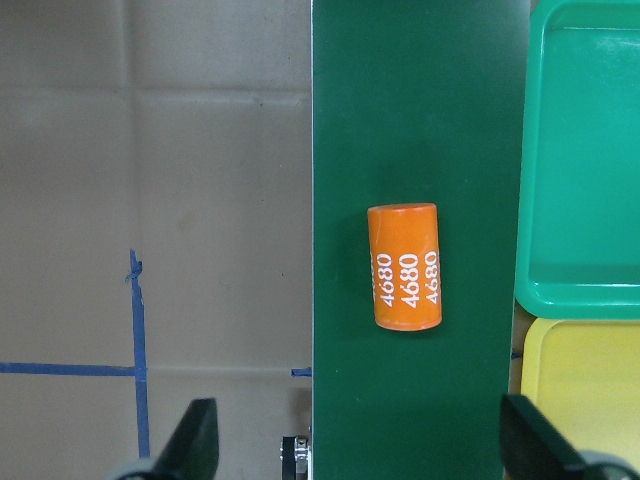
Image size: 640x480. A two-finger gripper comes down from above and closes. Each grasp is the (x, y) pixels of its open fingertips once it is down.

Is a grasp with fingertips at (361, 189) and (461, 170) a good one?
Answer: No

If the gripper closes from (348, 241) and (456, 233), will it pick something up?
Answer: Yes

